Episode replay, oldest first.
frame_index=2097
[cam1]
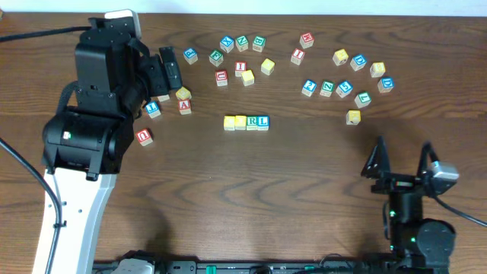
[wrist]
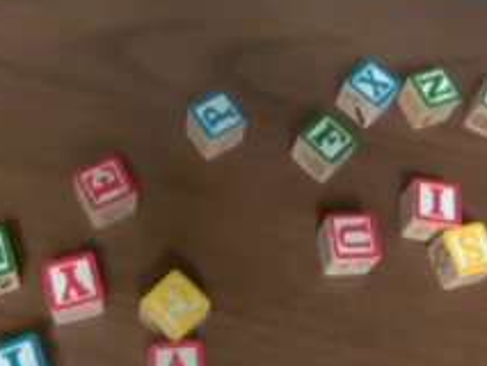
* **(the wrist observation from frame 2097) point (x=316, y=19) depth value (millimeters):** 575
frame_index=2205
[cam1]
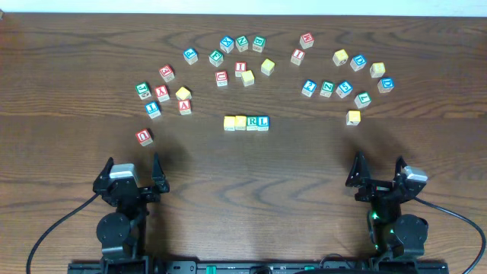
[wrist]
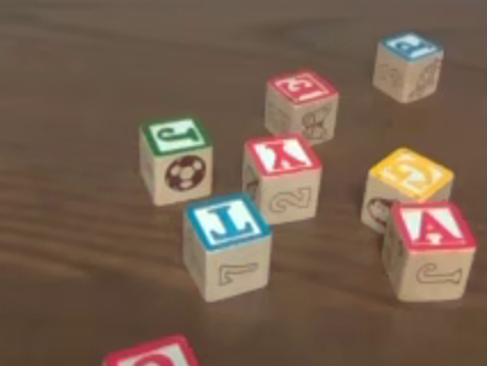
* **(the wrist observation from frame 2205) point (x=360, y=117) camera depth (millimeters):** 442
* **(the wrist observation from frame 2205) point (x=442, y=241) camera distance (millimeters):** 317
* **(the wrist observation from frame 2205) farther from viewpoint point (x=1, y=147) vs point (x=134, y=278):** point (x=1, y=147)
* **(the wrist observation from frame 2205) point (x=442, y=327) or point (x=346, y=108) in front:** point (x=442, y=327)
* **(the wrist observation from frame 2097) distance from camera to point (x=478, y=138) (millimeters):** 551
